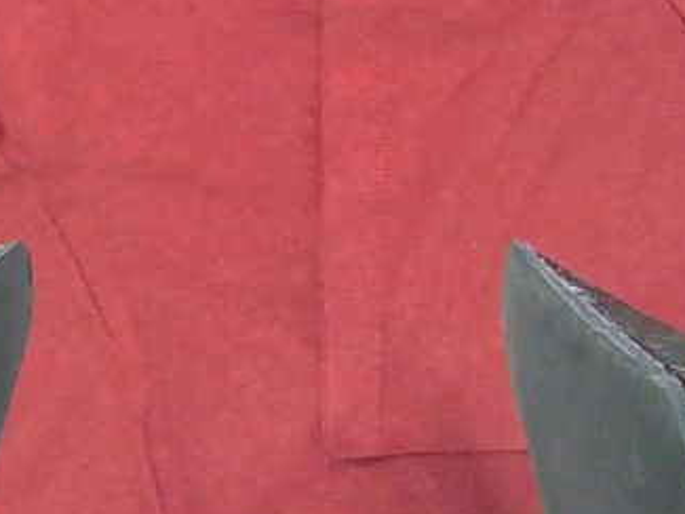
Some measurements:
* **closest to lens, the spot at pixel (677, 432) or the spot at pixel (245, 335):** The spot at pixel (677, 432)
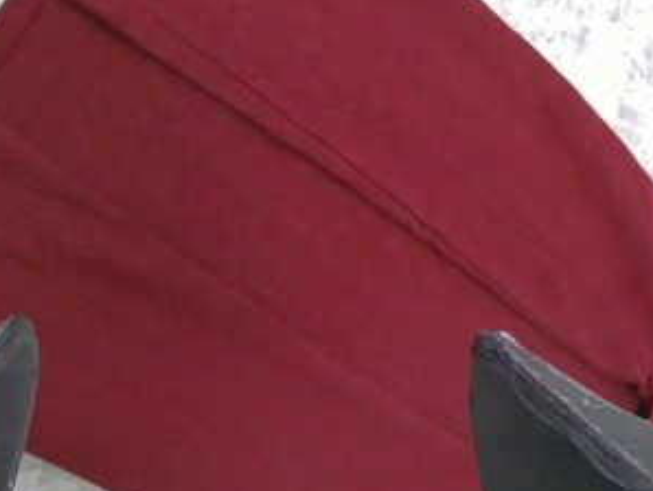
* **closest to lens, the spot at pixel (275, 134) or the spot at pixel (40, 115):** The spot at pixel (40, 115)
